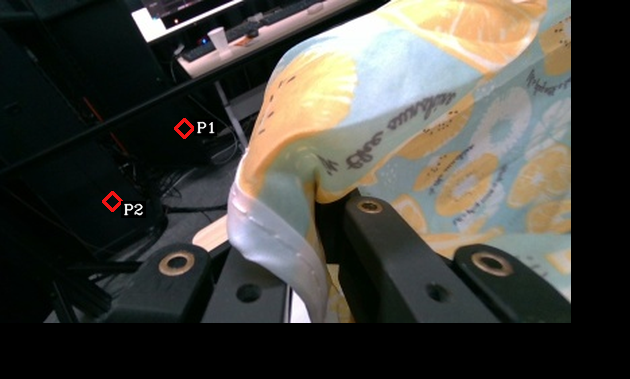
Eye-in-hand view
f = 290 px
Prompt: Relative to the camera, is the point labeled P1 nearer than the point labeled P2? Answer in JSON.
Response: {"answer": false}

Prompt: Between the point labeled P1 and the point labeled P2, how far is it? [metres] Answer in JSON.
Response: {"answer_m": 0.56}

